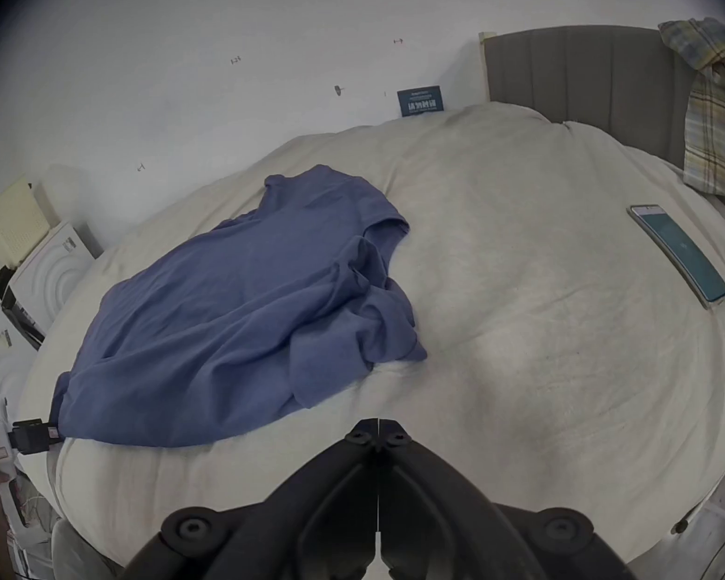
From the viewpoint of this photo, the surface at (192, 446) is 16 centimetres away.
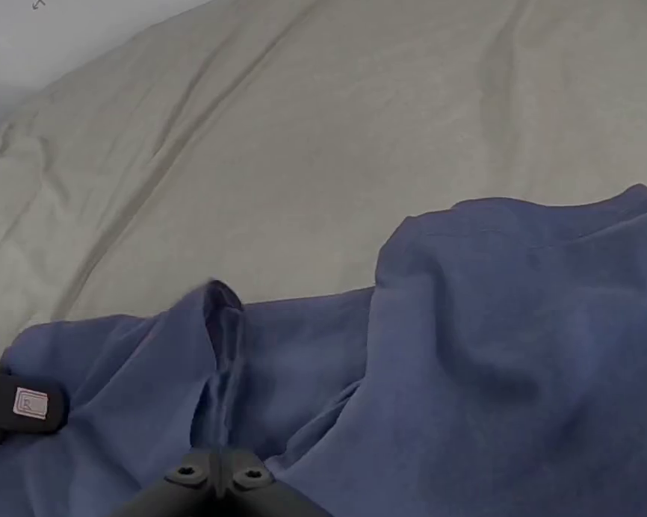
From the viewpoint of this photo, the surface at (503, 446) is 12 centimetres away.
